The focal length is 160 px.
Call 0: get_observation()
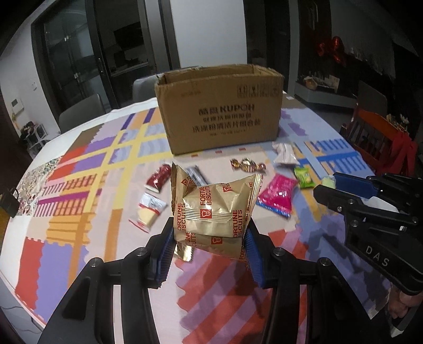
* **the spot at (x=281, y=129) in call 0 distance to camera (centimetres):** 37
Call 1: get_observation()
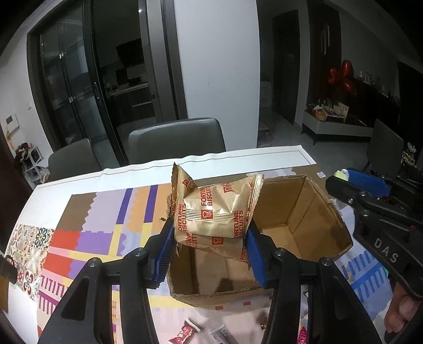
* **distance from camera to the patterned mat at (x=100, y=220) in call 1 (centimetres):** 39
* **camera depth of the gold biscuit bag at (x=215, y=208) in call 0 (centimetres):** 10
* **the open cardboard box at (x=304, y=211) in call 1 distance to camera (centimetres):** 26
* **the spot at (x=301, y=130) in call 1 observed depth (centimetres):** 223
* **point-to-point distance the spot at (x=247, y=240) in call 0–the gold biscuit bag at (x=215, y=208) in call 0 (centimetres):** 3
